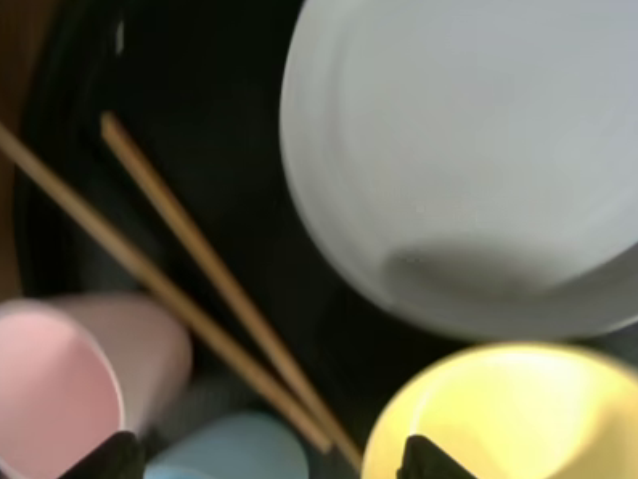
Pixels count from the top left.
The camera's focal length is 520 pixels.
Query: how far the round black tray near (166, 50) from gripper fingers
Result: 22.3 cm
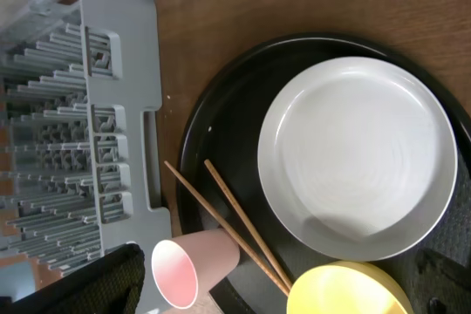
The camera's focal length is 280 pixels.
Query: how far the round black tray near (221, 133) from gripper fingers
Result: 28.7 cm
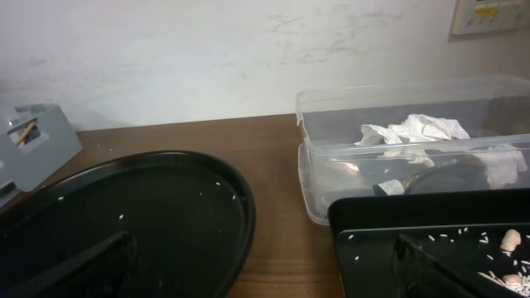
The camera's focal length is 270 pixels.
Query: how far the shallow black tray near (179, 194) from gripper fingers
Result: 32.7 cm
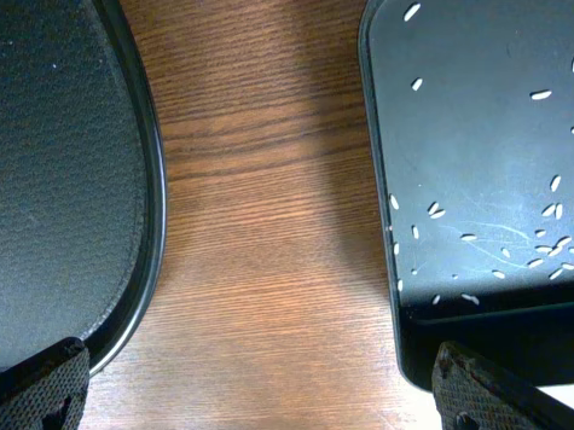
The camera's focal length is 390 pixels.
Query: how far the shallow black tray near (475, 144) from gripper fingers
Result: 14.1 cm
